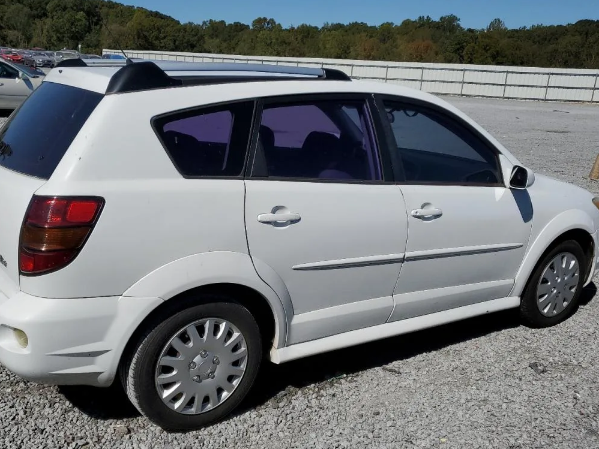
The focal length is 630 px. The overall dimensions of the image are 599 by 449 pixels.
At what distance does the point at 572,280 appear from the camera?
4.95 meters

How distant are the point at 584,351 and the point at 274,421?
2.45 metres

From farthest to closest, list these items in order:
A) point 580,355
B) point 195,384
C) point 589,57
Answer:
point 589,57
point 580,355
point 195,384

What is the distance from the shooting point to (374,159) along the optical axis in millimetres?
3720

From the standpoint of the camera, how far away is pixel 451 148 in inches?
170

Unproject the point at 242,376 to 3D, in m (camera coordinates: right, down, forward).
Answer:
(-0.30, 0.81, 3.31)

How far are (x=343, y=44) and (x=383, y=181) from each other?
77.7 m

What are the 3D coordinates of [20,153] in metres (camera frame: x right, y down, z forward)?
(-1.43, -0.36, 3.17)

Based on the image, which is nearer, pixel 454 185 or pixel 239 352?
pixel 239 352

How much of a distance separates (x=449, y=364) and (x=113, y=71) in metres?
2.79

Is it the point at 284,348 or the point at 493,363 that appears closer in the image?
the point at 284,348

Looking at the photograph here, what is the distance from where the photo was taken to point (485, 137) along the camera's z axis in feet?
14.1

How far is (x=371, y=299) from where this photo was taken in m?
3.74

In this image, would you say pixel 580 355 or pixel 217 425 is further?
pixel 580 355

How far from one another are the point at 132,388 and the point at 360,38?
81.2 m

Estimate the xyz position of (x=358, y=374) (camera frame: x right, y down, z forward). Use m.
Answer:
(0.37, 0.95, 3.99)

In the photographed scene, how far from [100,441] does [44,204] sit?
1.25m

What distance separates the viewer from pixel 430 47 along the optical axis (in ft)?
237

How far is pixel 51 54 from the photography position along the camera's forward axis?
45835mm

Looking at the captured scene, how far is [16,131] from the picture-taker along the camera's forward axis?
3.42m

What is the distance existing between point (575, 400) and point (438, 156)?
5.72 ft

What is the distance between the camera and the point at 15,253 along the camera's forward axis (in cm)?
277

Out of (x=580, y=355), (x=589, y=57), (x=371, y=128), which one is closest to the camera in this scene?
(x=371, y=128)
